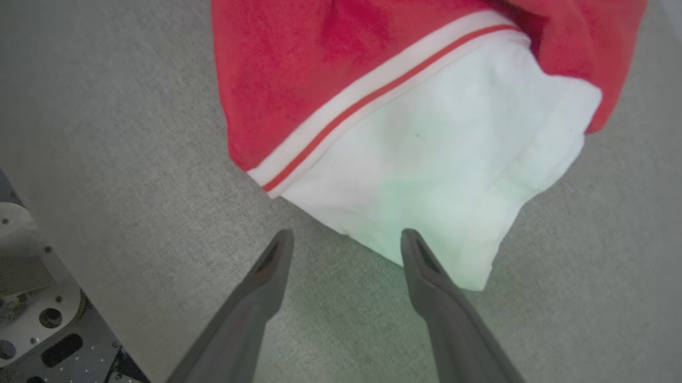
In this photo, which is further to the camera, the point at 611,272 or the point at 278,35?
the point at 611,272

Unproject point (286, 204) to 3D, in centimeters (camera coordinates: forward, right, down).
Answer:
(15.0, -3.0, 0.8)

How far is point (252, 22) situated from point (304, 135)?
2.33 inches

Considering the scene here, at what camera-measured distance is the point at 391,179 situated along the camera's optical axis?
0.460 ft

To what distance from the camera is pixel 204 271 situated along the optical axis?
0.148m

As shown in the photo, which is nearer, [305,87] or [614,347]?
[305,87]

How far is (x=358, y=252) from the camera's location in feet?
0.513

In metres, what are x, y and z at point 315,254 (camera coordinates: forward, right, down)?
(0.153, -0.014, 0.038)

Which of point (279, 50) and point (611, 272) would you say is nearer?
point (279, 50)

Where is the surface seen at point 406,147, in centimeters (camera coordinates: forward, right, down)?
(13.8, 3.6, -2.2)

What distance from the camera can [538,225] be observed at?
0.171 metres

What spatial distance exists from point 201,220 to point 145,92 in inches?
3.01

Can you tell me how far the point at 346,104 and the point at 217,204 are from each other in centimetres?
9.0

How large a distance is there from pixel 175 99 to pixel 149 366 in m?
0.155

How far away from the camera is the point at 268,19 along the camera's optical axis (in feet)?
0.412

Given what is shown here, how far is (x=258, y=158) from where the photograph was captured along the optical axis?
138mm

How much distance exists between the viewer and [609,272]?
7.27 inches

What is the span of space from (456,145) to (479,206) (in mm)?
37

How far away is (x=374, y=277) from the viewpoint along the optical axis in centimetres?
15.8

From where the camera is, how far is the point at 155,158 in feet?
0.467

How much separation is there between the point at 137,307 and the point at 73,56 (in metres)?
0.145
